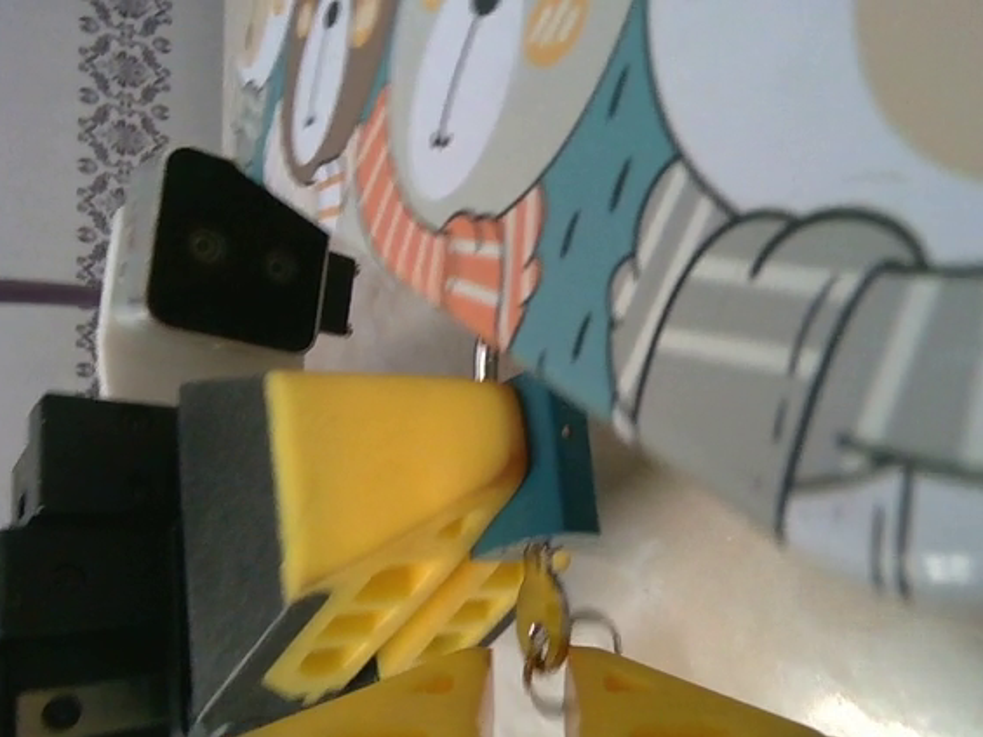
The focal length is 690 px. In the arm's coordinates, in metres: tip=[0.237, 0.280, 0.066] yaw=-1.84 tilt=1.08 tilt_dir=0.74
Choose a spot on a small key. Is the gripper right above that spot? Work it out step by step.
Small key: pixel (538, 623)
Spot straight below the gripper: (790, 623)
Gap right in the picture ≈ -0.004 m
Gap up in the picture ≈ 0.007 m
Picture right, in the arm's axes = (cos(yaw), sin(yaw)) = (cos(-1.84), sin(-1.84)) = (-0.266, -0.964)
Picture up, in the arm's axes = (-sin(yaw), cos(yaw)) = (0.964, -0.266)
Move = gap right * picture right + gap up * picture up = -0.004 * (-0.266, -0.964) + 0.007 * (0.964, -0.266) = (0.008, 0.002) m
Goal = tip + move = (0.237, 0.280) + (0.008, 0.002) = (0.245, 0.282) m
Length of the move = sqrt(0.008^2 + 0.002^2) = 0.008 m
Lined up (within 0.02 m)? 0.008 < 0.02, so yes
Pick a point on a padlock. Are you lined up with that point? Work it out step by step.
Padlock: pixel (559, 480)
Spot straight below the gripper: (790, 623)
Gap right in the picture ≈ -0.001 m
Gap up in the picture ≈ 0.028 m
Picture right, in the arm's axes = (cos(yaw), sin(yaw)) = (cos(-1.84), sin(-1.84)) = (-0.266, -0.964)
Picture up, in the arm's axes = (-sin(yaw), cos(yaw)) = (0.964, -0.266)
Move = gap right * picture right + gap up * picture up = -0.001 * (-0.266, -0.964) + 0.028 * (0.964, -0.266) = (0.027, -0.006) m
Goal = tip + move = (0.237, 0.280) + (0.027, -0.006) = (0.264, 0.274) m
Length of the move = sqrt(0.027^2 + (-0.006)^2) = 0.028 m
Lined up (within 0.02 m)? 0.028 >= 0.02, so no
